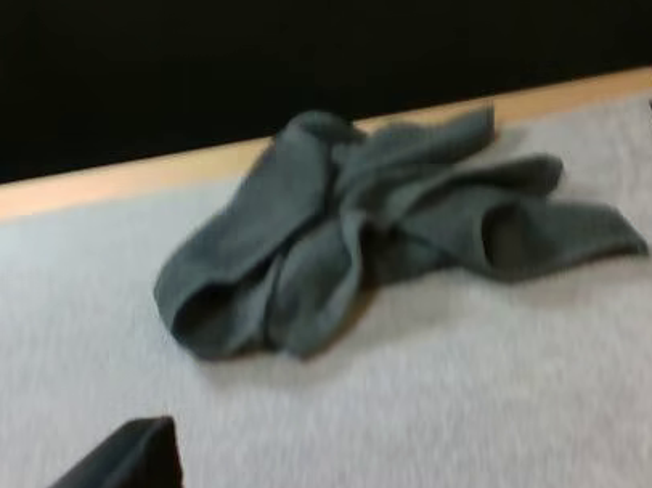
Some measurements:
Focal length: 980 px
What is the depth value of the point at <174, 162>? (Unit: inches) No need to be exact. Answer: 35
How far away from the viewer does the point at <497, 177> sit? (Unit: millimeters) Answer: 683
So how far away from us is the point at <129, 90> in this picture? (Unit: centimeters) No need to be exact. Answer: 134
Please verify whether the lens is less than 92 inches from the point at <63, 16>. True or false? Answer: true
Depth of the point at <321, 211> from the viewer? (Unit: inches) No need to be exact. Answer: 27
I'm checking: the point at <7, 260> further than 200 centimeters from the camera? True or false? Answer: false
